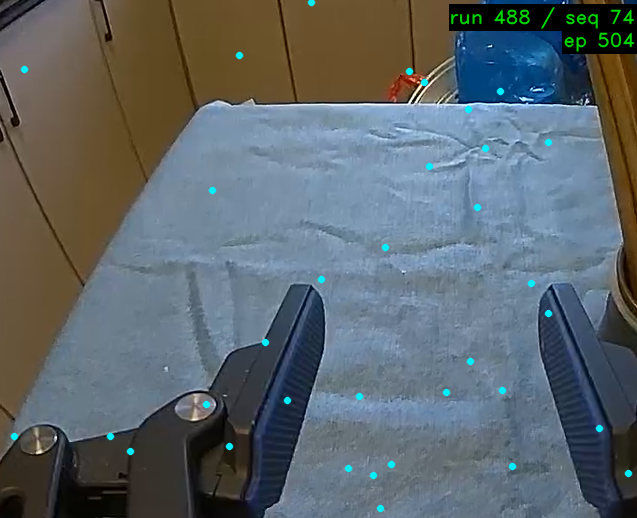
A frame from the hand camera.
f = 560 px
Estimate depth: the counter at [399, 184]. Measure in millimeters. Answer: approximately 445 millimetres
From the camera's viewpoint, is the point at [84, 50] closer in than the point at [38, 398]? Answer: no
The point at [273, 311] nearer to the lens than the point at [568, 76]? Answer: yes
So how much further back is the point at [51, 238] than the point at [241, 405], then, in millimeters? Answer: approximately 1064 millimetres
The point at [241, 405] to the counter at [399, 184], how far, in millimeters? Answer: approximately 371 millimetres
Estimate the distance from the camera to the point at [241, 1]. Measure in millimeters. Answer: approximately 1449 millimetres
